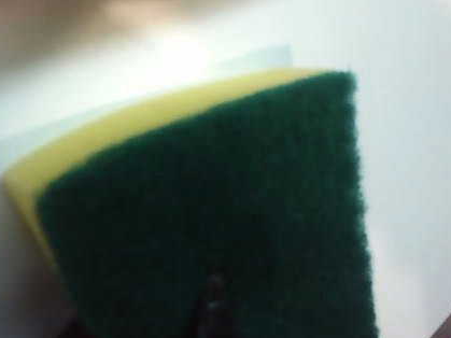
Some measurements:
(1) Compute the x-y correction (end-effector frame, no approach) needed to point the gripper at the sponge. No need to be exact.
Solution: right: 1 cm, then up: 2 cm
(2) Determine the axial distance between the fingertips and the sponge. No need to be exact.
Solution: approximately 1 cm
